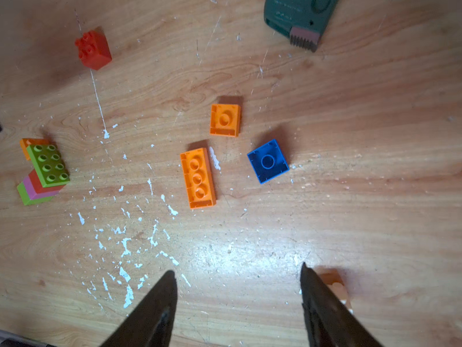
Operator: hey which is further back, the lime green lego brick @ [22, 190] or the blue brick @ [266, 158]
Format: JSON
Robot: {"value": "lime green lego brick"}
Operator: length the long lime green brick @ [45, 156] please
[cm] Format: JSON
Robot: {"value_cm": 6.5}
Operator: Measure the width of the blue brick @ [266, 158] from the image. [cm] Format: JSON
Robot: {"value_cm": 3.2}
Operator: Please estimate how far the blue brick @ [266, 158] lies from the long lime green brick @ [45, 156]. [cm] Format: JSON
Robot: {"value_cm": 34.4}
